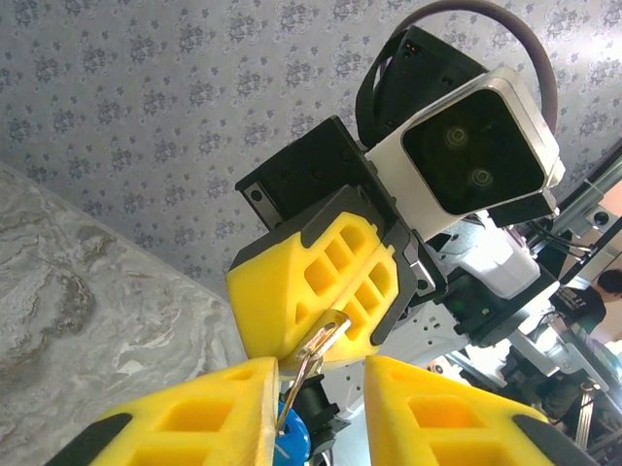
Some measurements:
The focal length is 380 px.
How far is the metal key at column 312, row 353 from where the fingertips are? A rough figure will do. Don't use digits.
Two centimetres
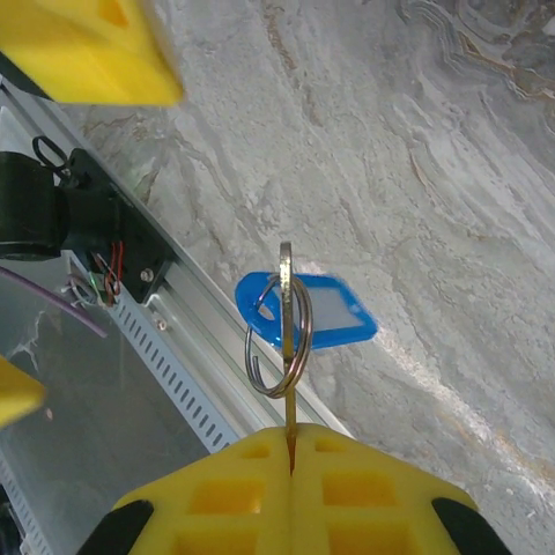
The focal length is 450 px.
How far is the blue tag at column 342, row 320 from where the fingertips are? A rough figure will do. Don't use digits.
Three centimetres
